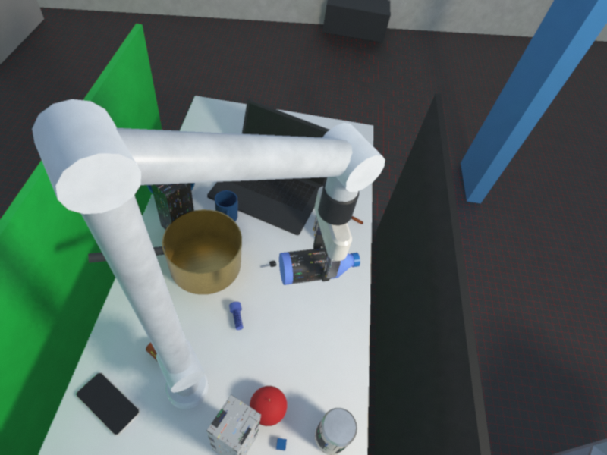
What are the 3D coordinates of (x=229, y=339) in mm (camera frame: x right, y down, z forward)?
(-184, 279, 1066)

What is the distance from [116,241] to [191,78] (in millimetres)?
2496

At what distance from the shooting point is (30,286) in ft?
3.379

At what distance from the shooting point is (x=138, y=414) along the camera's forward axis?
93.4cm

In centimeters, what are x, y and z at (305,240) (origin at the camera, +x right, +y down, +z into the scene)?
(0.6, 3.9, 127.2)

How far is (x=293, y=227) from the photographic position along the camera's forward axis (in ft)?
4.200

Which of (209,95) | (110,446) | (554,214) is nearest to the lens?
(110,446)

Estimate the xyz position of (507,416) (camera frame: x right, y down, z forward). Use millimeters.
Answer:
(797, 738, 1669)

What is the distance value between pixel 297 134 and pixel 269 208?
24.4 centimetres

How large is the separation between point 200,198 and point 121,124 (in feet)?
1.218

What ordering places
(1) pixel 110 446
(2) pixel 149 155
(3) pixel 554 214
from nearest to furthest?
(2) pixel 149 155
(1) pixel 110 446
(3) pixel 554 214

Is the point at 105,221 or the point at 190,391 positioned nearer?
the point at 105,221

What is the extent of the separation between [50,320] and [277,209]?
69.0 cm

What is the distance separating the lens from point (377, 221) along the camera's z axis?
2.179 meters

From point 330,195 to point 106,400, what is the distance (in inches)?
27.40

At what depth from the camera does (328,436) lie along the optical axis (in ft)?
2.813

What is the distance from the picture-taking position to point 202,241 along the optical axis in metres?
1.223

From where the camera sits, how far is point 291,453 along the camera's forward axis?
93.1cm

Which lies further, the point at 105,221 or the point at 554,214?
the point at 554,214

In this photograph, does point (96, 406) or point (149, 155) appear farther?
point (96, 406)

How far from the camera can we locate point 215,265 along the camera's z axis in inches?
46.49

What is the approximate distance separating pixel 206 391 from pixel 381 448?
2.631 feet

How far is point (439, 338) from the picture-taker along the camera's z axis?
1106 mm
